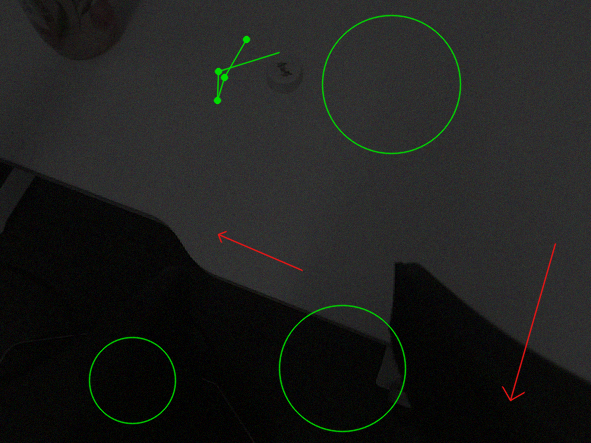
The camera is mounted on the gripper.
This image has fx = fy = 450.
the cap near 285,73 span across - 3.0 cm
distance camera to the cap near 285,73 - 37.3 cm
